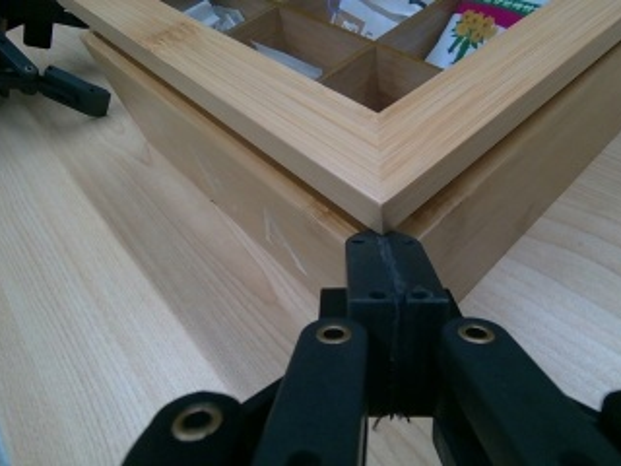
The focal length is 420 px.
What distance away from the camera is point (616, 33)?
0.435ft

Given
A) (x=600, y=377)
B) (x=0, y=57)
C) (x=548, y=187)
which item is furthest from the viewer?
(x=0, y=57)

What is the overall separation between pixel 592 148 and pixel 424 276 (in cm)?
17.3

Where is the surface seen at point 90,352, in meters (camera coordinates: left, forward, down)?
(0.102, 0.204, 0.055)

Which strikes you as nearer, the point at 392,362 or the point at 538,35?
the point at 392,362

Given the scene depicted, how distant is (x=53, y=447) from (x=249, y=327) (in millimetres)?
90

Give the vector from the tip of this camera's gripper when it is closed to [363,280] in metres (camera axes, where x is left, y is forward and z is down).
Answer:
(0.008, -0.032, 0.002)

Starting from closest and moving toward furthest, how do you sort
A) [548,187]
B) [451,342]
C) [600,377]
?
[451,342]
[600,377]
[548,187]

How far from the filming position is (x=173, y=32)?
0.548 feet

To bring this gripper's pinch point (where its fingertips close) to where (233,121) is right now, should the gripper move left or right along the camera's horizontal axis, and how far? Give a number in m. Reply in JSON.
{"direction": "left", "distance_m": 0.040}

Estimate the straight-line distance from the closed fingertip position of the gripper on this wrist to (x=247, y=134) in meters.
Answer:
0.05

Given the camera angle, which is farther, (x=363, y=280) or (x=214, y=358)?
(x=214, y=358)

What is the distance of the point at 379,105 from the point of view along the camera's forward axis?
0.19m

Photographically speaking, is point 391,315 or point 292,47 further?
point 292,47

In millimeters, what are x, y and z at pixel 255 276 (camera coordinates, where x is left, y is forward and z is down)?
(27, 210, 21)

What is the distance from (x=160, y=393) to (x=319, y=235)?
0.369 ft

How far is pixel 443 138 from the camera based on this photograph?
0.09 m

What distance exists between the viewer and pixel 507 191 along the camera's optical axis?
0.14 meters

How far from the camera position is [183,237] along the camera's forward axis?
9.24 inches

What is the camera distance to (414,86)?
0.17 metres

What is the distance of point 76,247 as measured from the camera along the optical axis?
0.25 metres

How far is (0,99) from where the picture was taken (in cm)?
37.1

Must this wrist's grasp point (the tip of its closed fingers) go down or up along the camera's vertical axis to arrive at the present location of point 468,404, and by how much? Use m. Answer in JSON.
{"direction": "down", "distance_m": 0.018}

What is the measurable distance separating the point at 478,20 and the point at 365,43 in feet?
0.17

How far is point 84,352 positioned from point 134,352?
26 millimetres

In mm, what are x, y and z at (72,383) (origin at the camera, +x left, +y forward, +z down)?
(105, 196, 67)

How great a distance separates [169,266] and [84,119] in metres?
0.17
